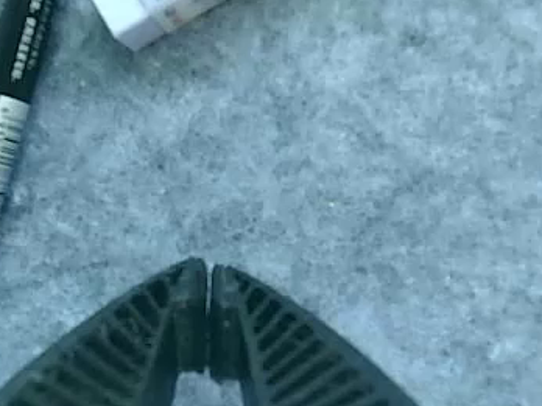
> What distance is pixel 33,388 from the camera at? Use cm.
9.6 centimetres
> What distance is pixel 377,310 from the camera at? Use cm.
13.5 centimetres
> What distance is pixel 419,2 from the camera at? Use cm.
13.8 centimetres
